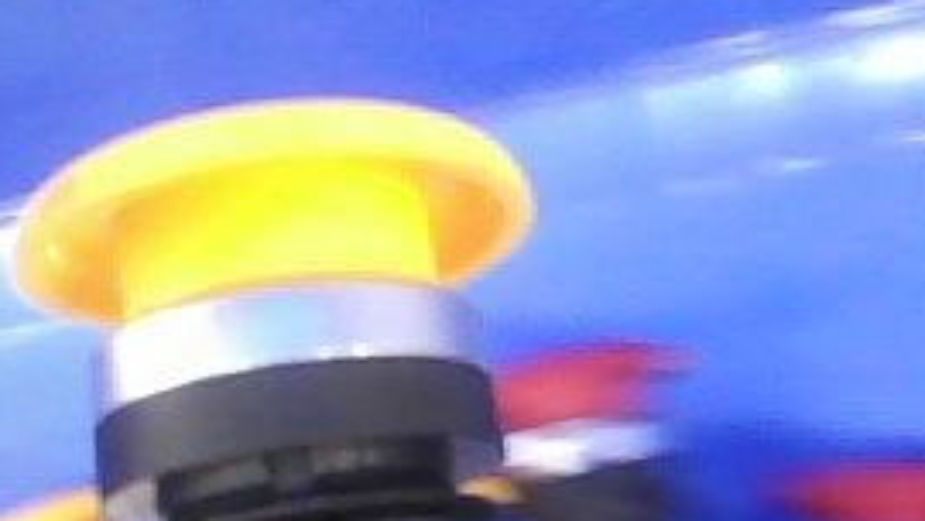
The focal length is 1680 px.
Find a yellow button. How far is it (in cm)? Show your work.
Location: (282, 193)
Edge pixels: (21, 234), (520, 172)
Span in pixels = sqrt((520 - 21)^2 + (234 - 172)^2) = 503 px
Physical span ≈ 3.3 cm
Depth = focal length * physical span / span in pixels = 1680 * 3.3 / 503 = 11.0 cm
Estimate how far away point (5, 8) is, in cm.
32.0
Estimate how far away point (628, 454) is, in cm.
27.7
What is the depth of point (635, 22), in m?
0.320
